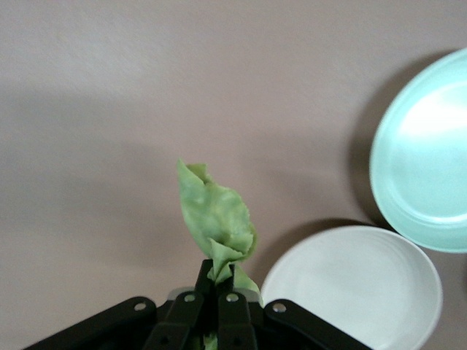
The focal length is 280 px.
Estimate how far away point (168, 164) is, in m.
0.293
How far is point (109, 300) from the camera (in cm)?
33.5
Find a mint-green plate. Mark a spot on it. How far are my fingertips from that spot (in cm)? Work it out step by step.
Where the fingertips would meet: at (218, 285), depth ≈ 16.4 cm
Mint-green plate: at (419, 149), depth ≈ 28.0 cm
Forward = object depth - fingertip depth = 28.0 - 16.4 = 11.6 cm
Right of the fingertips ≈ 19.4 cm
Down from the fingertips ≈ -9.1 cm
Distance = sqrt(forward^2 + right^2 + down^2) = sqrt(11.6^2 + 19.4^2 + (-9.1)^2) = 24.4 cm
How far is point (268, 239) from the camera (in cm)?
31.4
